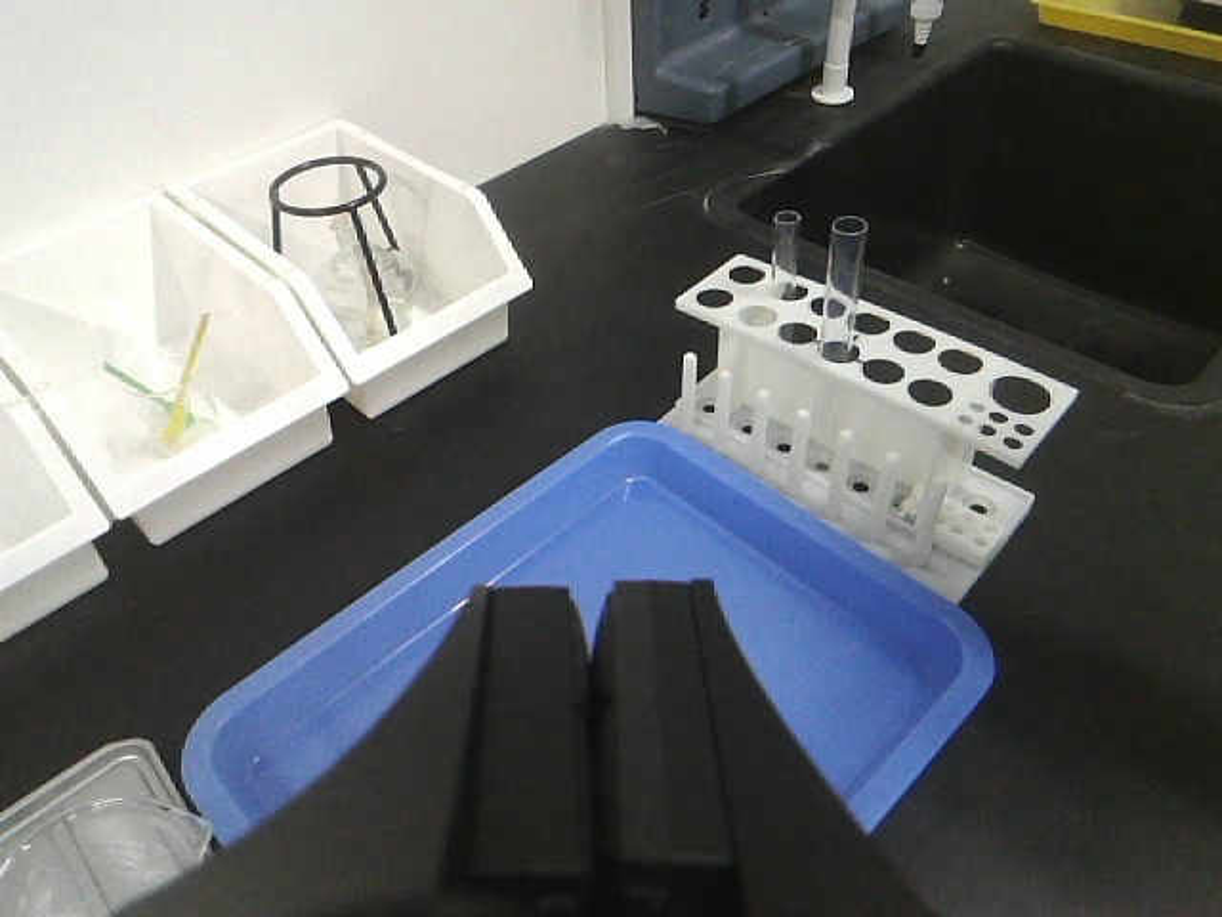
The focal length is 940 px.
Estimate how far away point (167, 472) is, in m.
0.544
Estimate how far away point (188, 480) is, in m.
0.550
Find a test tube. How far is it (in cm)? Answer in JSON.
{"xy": [846, 247], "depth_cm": 48.7}
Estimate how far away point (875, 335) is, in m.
0.547
